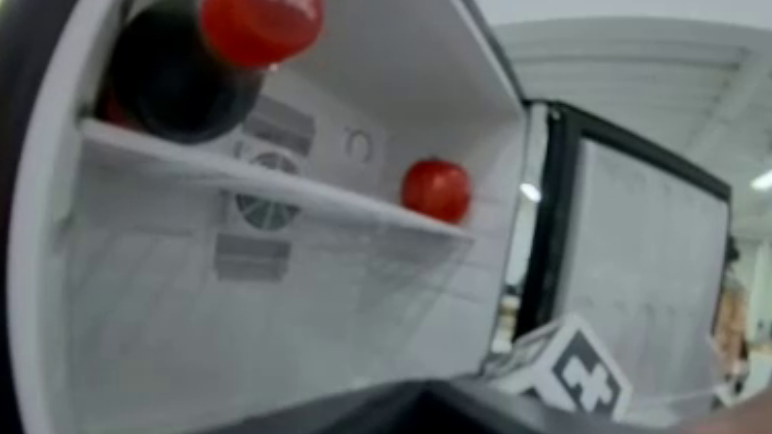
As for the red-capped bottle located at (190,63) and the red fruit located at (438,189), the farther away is the red fruit.
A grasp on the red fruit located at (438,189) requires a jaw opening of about 7.2 centimetres.
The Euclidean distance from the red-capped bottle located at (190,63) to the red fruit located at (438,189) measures 25.1 centimetres.
